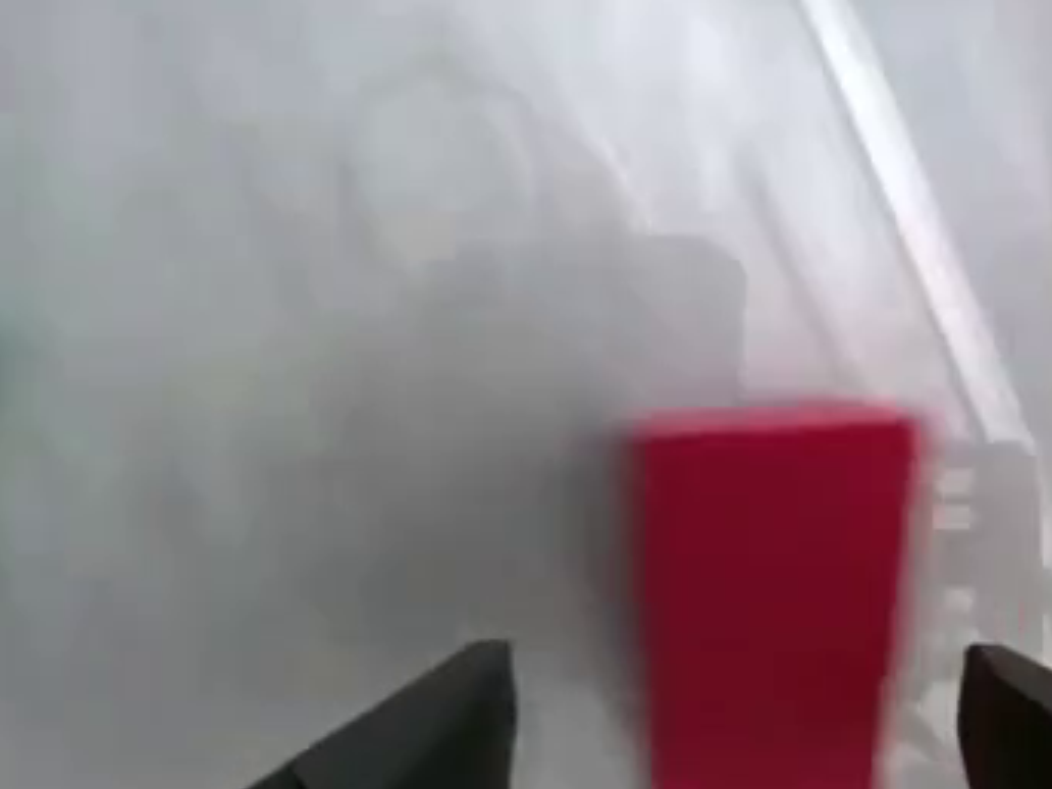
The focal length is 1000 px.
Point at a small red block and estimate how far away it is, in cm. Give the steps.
Pixel: (766, 628)
Opposite edges: (641, 638), (910, 625)
Apparent size = sqrt((910 - 641)**2 + (638 - 625)**2) = 269 px
Actual size ~ 3.1 cm
Depth = focal length * actual size / apparent size = 1000 * 3.1 / 269 = 11.5 cm
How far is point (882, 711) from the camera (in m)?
0.12
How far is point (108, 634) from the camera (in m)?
0.13
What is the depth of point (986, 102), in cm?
12.1
